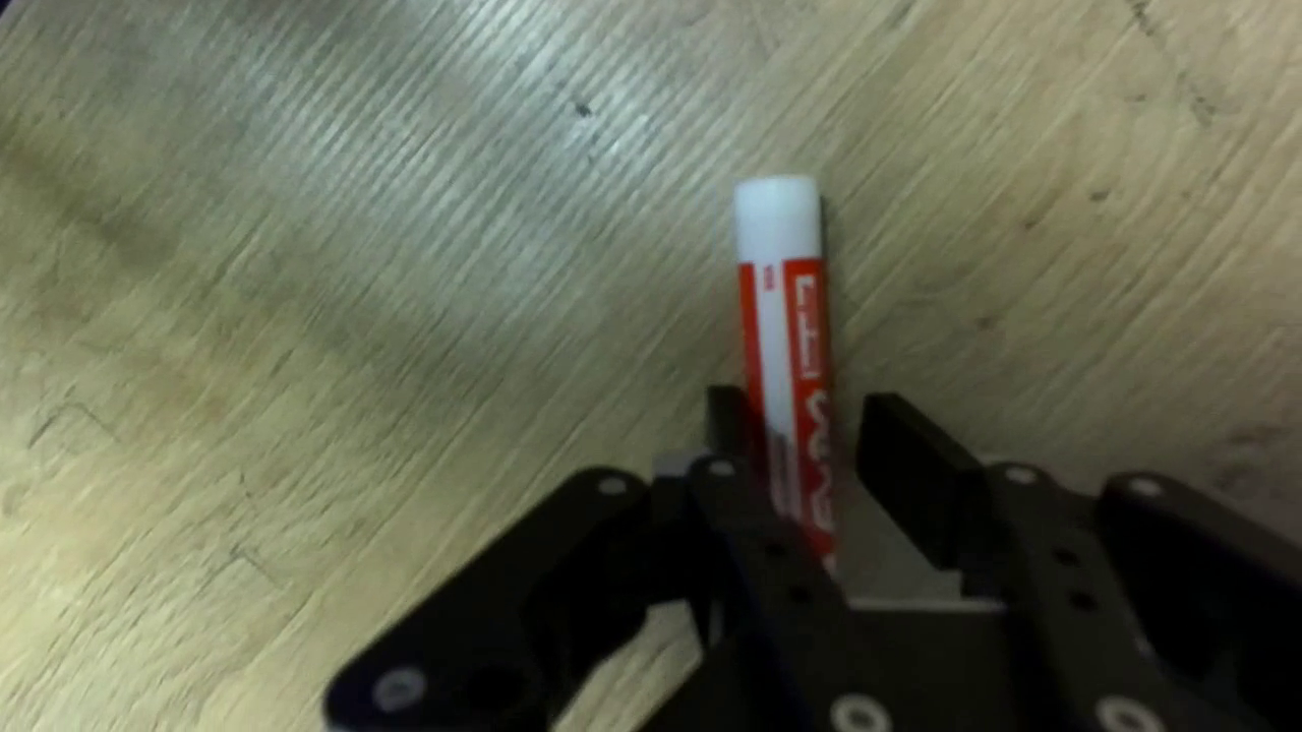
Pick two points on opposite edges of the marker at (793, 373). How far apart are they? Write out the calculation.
True size ≈ 1.7 cm
Endpoints: (746, 376), (827, 371)
Size in pixels = √((827 - 746)² + (376 - 371)²) = 81 px
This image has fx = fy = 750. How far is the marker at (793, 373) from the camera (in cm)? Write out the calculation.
Distance from the camera = focal length × true size / size in pixels = 750 × 1.7 / 81 = 15.7 cm
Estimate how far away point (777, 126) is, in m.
0.165
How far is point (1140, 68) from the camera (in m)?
0.156
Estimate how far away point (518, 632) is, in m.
0.091
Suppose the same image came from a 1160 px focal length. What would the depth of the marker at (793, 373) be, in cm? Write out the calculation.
Distance from the camera = focal length × true size / size in pixels = 1160 × 1.7 / 81 = 24.3 cm
